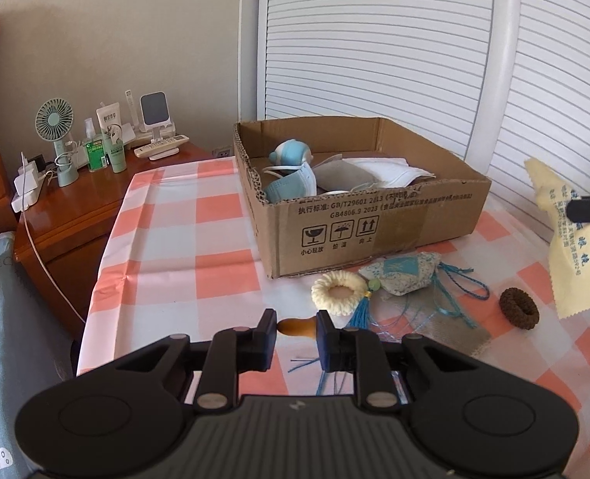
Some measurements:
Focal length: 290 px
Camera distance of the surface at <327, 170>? 33.9 cm
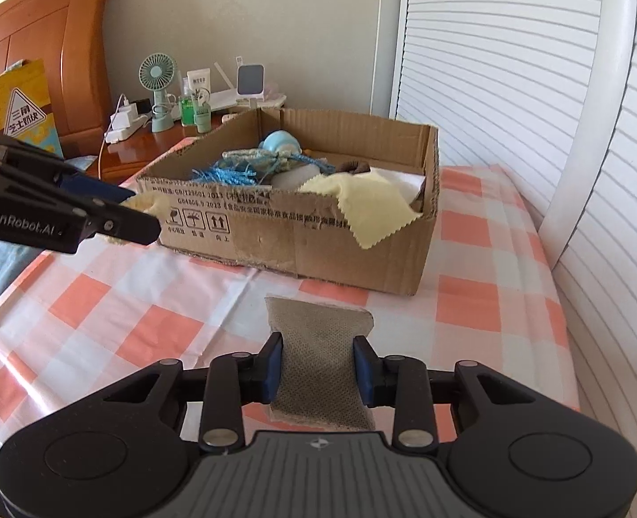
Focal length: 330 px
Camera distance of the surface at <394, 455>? 5.5 cm
